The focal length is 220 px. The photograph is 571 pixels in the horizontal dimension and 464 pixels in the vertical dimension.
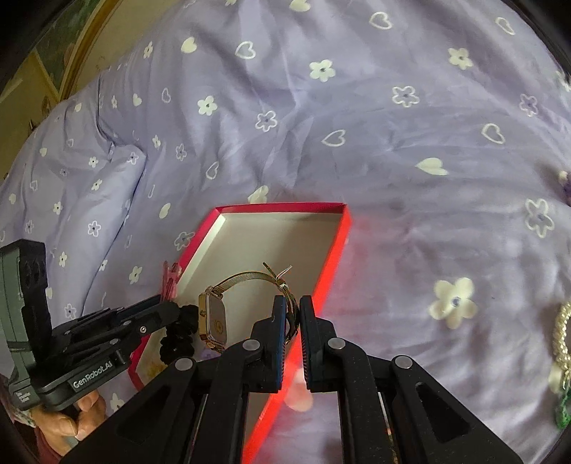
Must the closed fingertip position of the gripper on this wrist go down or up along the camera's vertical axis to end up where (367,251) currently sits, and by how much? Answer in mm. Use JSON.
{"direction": "up", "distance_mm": 30}

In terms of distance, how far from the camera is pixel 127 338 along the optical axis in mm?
106

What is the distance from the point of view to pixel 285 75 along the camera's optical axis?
29.0 centimetres

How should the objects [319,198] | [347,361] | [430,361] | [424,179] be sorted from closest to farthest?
[347,361] → [430,361] → [424,179] → [319,198]

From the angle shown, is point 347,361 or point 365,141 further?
point 365,141

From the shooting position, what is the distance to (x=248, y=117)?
35.7cm

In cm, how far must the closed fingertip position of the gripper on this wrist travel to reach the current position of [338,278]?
7.9

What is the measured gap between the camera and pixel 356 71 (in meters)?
0.261

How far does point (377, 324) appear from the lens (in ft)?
0.512

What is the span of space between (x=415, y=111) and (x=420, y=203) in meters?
0.173

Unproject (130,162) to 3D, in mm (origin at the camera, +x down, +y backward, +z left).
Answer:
(-251, -503, 489)

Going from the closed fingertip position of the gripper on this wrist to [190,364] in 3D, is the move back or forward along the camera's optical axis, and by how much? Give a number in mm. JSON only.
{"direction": "back", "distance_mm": 68}

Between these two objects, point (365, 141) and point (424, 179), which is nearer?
point (424, 179)

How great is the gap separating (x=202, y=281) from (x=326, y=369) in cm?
24.4

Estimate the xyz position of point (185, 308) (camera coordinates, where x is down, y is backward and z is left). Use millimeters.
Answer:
(79, -240, 130)

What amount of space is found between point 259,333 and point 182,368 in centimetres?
3.8

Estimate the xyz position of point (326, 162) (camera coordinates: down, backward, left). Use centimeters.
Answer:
(-10.8, -27.4, -4.7)

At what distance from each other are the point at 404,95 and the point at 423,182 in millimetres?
176

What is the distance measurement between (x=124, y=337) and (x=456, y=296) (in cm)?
24.5

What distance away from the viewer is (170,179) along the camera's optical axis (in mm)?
457

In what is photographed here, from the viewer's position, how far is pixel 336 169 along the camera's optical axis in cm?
26.1

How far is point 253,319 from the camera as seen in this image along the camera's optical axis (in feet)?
0.680

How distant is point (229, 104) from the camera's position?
35.1 cm

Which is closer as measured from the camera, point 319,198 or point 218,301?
point 218,301

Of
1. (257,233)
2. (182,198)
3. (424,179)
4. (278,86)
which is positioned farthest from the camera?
(182,198)

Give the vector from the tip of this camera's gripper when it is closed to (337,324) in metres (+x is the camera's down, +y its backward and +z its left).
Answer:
(0.030, -0.041, -0.037)

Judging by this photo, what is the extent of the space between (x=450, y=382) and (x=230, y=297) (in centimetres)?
23.0
